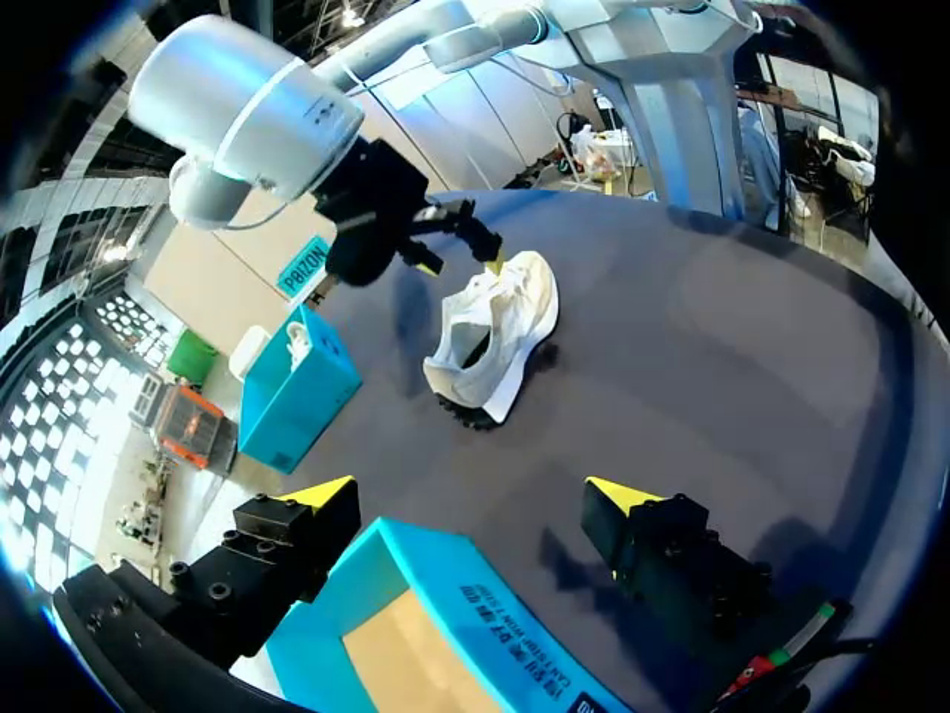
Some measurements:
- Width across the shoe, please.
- Around 0.136 m across.
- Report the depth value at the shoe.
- The camera is 0.381 m from the shoe.
